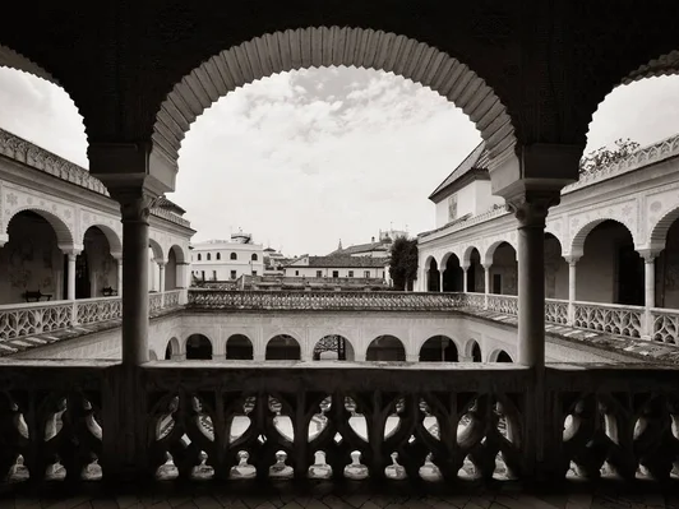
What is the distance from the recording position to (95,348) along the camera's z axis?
987cm

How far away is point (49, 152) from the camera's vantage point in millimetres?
10248

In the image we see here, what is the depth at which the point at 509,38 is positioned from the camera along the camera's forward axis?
2.66 m

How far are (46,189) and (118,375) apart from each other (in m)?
9.14

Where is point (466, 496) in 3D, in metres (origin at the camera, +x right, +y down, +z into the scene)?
(0.79, 1.50, 2.41)

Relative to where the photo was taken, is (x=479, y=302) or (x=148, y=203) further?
(x=479, y=302)

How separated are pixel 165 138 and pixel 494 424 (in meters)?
3.03

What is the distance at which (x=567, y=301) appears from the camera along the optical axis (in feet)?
36.8

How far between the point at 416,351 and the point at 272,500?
14654mm

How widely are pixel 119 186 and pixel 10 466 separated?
76.7 inches

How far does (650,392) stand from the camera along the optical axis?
2.59 metres

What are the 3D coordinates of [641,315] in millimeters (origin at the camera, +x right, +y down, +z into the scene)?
(6875, 1400, 8980)

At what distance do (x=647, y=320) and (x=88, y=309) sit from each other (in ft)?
46.4

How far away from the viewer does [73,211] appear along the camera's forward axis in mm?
10345

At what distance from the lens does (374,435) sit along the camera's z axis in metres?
2.53

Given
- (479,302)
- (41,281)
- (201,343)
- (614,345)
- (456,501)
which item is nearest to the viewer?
(456,501)

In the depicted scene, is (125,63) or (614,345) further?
(614,345)

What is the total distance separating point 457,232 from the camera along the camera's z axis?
17681 millimetres

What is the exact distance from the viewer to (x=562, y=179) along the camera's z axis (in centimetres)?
271

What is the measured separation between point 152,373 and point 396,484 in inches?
68.5

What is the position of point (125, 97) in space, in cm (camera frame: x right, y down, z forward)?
(-144, -106, 256)

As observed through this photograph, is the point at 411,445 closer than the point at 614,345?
Yes

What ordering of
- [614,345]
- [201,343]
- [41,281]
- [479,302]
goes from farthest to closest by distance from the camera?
[201,343], [479,302], [41,281], [614,345]
